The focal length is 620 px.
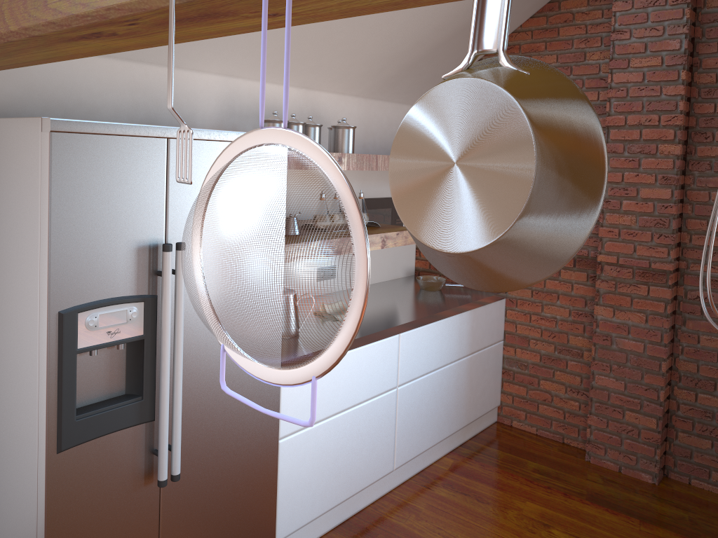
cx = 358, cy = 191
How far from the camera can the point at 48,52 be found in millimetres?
1253

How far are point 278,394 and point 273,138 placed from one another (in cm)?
202

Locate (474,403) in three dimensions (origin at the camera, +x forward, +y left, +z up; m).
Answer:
(3.75, -0.70, -1.29)

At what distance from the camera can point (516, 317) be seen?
13.0ft

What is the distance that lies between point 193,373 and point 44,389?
0.50 m

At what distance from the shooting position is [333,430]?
8.98 feet

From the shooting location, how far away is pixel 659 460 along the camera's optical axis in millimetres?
3307

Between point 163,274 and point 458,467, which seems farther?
point 458,467

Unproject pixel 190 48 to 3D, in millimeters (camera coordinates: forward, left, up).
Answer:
(2741, 749, 635)

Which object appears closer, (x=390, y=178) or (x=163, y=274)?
(x=390, y=178)

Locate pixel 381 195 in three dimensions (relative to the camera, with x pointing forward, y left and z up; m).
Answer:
(4.08, -0.15, -0.02)

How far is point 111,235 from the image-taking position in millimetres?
1861

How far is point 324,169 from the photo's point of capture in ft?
1.96

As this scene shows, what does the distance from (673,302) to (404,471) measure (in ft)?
5.57

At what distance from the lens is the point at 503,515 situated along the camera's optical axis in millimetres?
2970

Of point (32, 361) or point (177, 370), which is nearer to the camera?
point (32, 361)

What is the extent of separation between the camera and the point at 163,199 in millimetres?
1992

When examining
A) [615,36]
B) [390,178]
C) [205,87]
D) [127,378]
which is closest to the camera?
[390,178]

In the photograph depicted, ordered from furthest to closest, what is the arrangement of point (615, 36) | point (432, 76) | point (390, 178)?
point (432, 76), point (615, 36), point (390, 178)

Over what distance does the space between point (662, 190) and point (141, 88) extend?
8.71 ft

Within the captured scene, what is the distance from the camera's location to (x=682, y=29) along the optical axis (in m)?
3.19

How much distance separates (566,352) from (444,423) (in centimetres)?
89

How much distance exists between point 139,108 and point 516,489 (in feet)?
8.73
